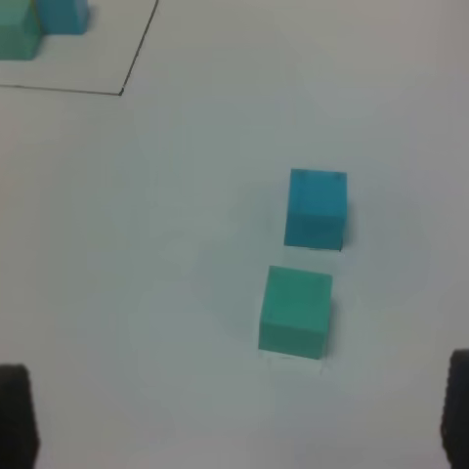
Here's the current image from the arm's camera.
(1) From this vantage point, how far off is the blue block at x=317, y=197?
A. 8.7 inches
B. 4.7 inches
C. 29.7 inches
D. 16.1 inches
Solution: D
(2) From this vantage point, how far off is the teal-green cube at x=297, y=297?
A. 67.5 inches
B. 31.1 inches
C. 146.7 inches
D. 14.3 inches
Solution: D
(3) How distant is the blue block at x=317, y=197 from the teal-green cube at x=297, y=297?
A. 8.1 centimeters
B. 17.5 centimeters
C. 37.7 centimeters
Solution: A
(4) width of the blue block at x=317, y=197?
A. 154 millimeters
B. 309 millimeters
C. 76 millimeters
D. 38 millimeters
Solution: D
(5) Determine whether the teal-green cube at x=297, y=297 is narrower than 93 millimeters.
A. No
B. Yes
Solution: B
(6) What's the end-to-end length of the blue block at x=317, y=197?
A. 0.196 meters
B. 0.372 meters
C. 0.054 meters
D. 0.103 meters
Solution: C
